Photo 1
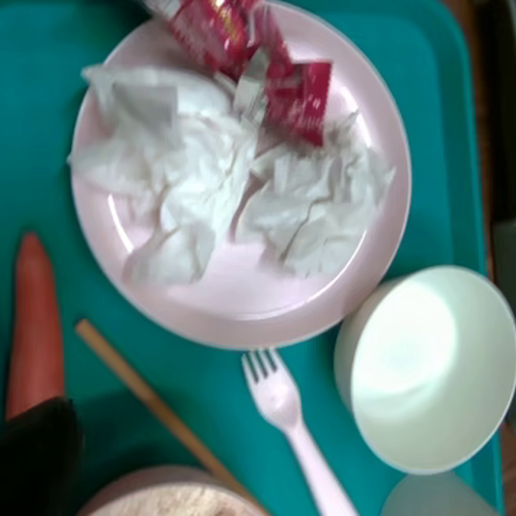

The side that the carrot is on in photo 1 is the left.
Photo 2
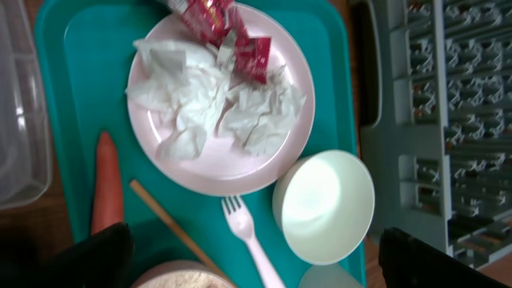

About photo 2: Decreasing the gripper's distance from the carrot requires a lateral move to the left.
